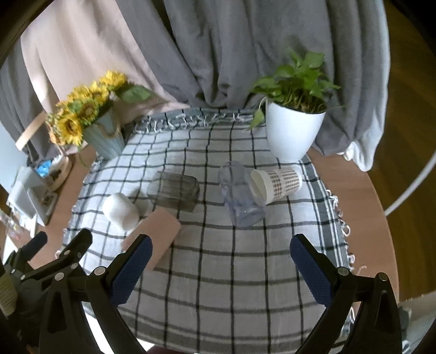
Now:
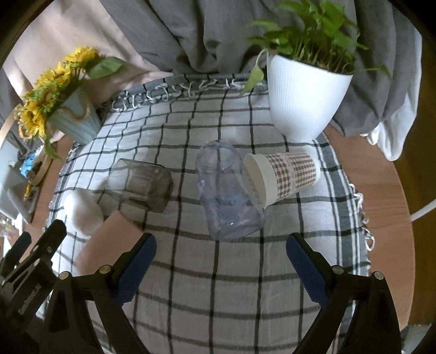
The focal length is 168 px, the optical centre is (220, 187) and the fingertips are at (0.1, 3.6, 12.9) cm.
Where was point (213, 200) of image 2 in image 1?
[231, 202]
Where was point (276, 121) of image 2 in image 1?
[272, 148]
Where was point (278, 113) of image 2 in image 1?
[273, 142]
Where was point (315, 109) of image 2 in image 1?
[299, 139]
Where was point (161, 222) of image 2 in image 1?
[191, 219]
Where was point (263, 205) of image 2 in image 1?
[264, 202]
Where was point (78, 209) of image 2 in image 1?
[118, 209]
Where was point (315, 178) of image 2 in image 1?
[298, 186]
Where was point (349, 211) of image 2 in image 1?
[326, 208]
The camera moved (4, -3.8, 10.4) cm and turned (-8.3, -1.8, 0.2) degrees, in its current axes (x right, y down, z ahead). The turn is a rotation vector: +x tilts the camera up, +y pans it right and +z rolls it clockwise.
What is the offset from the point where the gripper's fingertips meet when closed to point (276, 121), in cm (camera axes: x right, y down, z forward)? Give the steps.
Match in image 1: (272, 148)
Lens distortion: small
Without the rotation = (272, 148) rotated by (8.3, 1.8, -0.2) degrees = (280, 120)
Parallax in x = 280 − 276 = 4 px, too small to triangulate
Depth by eye ≈ 28.2 cm
Right of the camera ≈ 10.5 cm
Down from the camera ≈ -12.3 cm
Offset = (right, down, depth) − fingertips = (10.5, -12.3, 28.2) − (0.1, 3.6, 12.9) = (10.4, -15.9, 15.3) cm
If I closed now, would that point be between the fingertips? no
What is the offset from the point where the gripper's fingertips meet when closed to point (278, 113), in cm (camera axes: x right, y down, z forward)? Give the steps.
Match in image 1: (273, 142)
Lens distortion: too large to triangulate
Depth by eye ≈ 26.0 cm
Right of the camera ≈ 10.1 cm
Down from the camera ≈ -12.9 cm
Offset = (right, down, depth) − fingertips = (10.1, -12.9, 26.0) − (0.1, 3.6, 12.9) = (10.0, -16.5, 13.1) cm
If I closed now, would that point be between the fingertips? no
